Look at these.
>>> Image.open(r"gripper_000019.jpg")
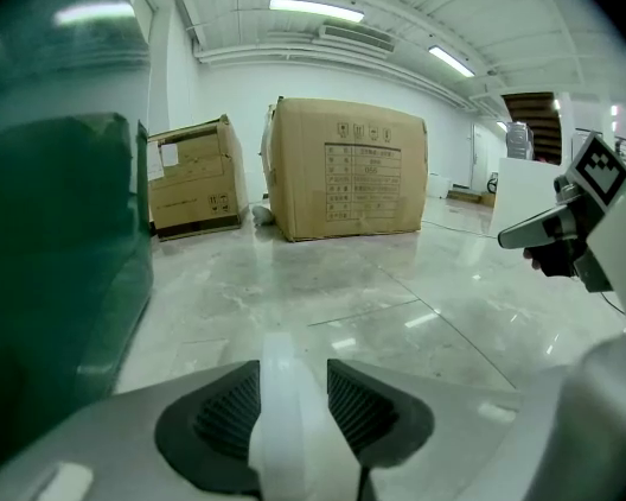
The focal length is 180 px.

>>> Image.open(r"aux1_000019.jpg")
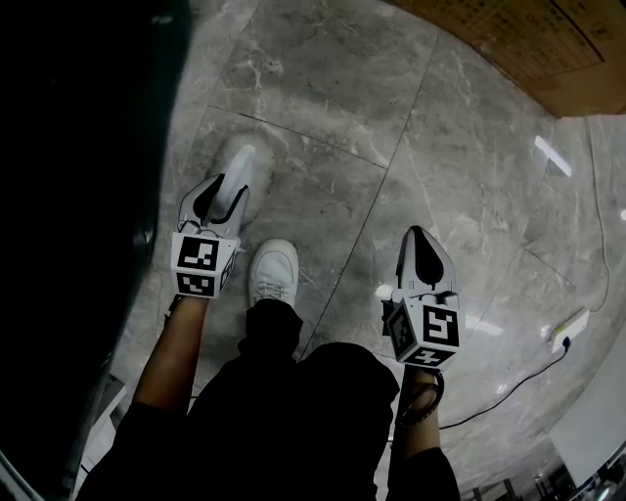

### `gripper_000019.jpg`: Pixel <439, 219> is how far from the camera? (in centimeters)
94.8 centimeters.

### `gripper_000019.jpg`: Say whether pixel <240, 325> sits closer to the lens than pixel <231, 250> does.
Yes.

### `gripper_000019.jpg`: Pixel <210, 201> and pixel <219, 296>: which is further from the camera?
Pixel <210, 201>.

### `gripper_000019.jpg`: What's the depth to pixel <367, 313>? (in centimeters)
25.9 centimeters.

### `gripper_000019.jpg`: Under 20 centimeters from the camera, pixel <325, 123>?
No.

